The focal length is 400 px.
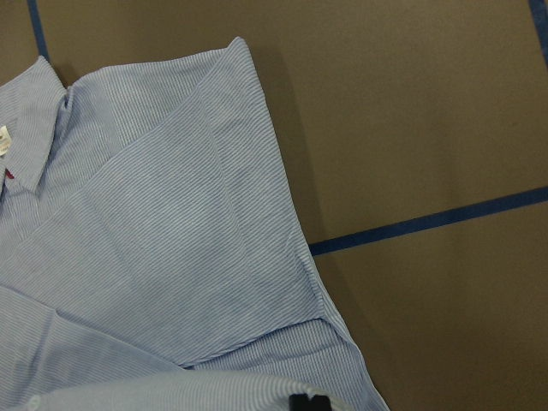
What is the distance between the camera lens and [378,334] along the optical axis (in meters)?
0.302

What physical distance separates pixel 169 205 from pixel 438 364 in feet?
0.806

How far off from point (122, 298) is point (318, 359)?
0.587 feet

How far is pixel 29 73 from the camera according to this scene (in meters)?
0.372

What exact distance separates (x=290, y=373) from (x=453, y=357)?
0.406 ft

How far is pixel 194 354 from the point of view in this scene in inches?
13.13

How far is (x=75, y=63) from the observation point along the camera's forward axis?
36.5cm

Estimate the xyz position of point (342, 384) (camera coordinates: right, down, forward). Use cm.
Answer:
(5.2, 14.0, 30.8)

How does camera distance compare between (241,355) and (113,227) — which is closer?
(241,355)

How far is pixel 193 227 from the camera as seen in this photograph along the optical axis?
333mm

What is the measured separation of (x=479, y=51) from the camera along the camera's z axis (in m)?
0.282

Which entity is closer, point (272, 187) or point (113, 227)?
point (272, 187)

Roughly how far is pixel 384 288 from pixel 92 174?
0.272m

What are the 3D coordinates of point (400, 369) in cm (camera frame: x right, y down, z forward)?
(9.5, 12.5, 29.9)

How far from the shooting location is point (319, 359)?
1.025ft

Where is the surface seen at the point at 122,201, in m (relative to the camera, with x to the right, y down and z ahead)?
(-0.136, -0.002, 0.352)

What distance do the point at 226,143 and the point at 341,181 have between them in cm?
9.7

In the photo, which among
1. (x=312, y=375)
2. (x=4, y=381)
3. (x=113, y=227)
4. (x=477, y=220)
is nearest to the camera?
(x=477, y=220)

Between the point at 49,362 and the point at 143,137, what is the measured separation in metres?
0.231

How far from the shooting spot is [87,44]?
1.184ft

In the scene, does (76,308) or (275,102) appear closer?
(275,102)

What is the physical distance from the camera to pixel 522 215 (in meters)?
0.277

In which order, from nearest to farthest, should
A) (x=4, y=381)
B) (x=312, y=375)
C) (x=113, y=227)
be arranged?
(x=312, y=375) < (x=113, y=227) < (x=4, y=381)
